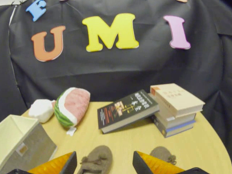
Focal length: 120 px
What's the distance from my viewpoint to the watermelon-slice plush at [71, 106]? No need to be exact.
48 cm.
Checking: how far is the wooden table at [126, 139] from my camera right now? No need to be exact.
39 cm.
Going by depth from the camera, is the spot at [127, 166] the nearer one relative to the dark book at [126, 111]?
Yes.
